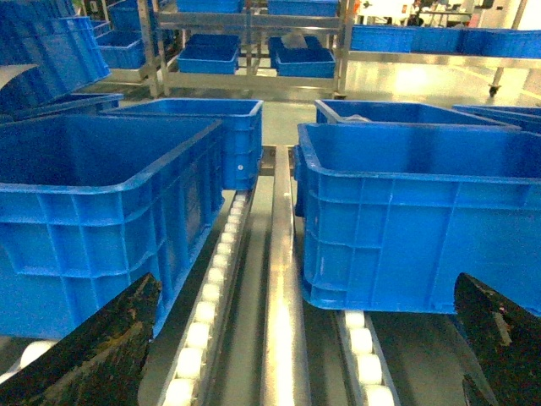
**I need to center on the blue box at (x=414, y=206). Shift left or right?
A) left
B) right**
B) right

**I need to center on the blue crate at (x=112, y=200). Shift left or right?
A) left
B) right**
A) left

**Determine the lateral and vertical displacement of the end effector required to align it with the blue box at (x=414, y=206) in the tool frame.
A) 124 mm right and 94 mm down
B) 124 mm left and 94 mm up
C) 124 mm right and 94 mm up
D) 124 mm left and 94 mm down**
A) 124 mm right and 94 mm down

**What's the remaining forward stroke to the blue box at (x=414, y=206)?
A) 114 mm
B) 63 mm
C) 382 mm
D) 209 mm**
D) 209 mm

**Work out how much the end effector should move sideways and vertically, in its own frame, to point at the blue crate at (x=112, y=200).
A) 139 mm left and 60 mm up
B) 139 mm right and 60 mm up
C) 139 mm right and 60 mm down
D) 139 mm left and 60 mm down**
D) 139 mm left and 60 mm down

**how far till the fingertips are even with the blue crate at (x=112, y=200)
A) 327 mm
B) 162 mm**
B) 162 mm

